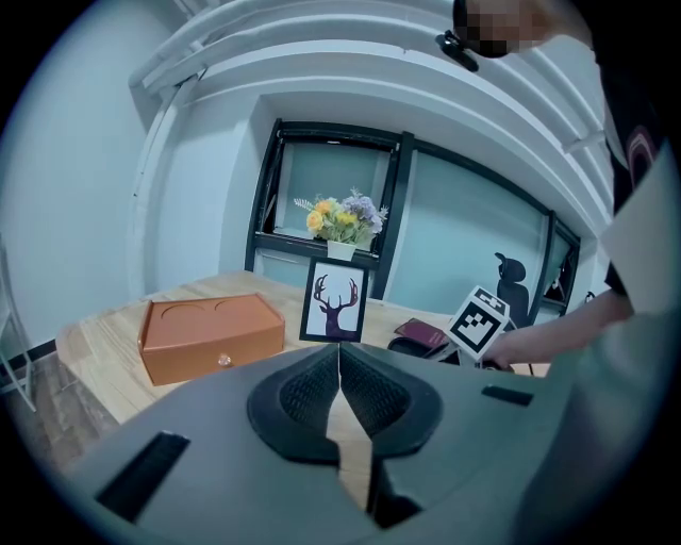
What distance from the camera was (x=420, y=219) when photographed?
1.01 meters

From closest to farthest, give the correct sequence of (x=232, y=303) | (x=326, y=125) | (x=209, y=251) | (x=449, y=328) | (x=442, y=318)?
1. (x=449, y=328)
2. (x=232, y=303)
3. (x=442, y=318)
4. (x=209, y=251)
5. (x=326, y=125)

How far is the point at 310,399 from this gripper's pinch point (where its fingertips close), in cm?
4.8

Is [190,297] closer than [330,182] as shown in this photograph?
Yes

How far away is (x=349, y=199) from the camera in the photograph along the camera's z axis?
0.42 meters

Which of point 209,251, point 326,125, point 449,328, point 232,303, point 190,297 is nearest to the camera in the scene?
point 449,328

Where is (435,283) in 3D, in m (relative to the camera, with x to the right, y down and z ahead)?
(0.709, 0.111, 1.070)

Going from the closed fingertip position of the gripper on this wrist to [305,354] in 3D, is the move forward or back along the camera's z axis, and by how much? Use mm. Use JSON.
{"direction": "back", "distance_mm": 21}

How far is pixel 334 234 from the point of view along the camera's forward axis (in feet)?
1.33

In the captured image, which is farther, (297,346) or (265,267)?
(265,267)

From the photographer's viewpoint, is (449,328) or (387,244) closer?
(449,328)

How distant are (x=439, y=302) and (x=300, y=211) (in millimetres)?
1260

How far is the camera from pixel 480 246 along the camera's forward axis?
99.0 cm

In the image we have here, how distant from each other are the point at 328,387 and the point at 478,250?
142.1 cm

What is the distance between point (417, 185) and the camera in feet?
3.18

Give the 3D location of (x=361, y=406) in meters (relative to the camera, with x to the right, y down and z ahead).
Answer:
(0.014, 0.085, 0.081)

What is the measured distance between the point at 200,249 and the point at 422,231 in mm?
1432

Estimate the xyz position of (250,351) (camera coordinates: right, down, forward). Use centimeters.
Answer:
(-15.7, 14.8, 24.5)

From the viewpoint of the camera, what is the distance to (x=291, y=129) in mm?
899

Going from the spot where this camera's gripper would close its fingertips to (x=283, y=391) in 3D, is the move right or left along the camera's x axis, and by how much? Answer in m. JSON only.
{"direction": "left", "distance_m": 0.032}

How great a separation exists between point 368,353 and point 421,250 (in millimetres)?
1120

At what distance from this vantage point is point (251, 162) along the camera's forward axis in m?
0.82

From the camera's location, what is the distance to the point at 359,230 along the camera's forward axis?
43.4 cm

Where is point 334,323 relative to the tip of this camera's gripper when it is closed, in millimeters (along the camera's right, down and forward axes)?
(-19, 81, 273)

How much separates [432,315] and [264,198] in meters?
1.23

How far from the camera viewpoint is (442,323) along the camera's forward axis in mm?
599

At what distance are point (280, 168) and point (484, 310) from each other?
1343mm
